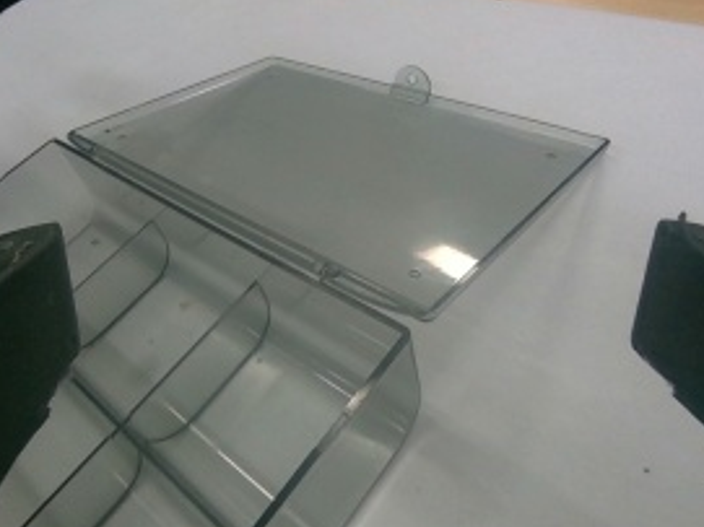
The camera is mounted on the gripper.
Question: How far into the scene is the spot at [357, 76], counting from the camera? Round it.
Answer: About 29cm from the camera.

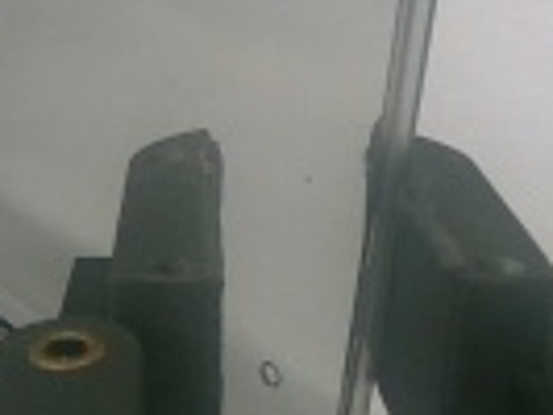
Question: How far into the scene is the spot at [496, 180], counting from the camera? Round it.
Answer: About 20cm from the camera.

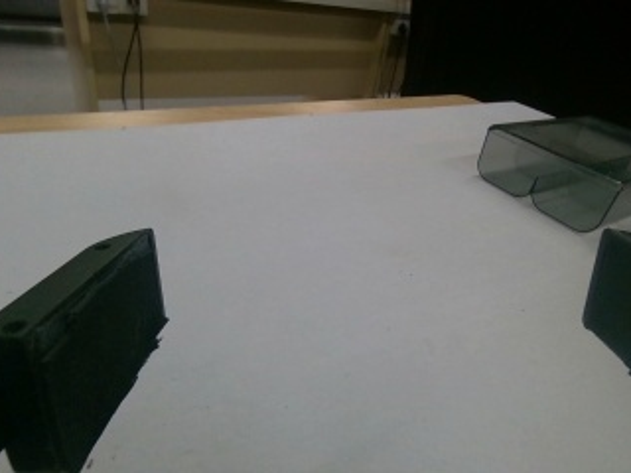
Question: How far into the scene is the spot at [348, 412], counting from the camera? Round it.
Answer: About 18cm from the camera.

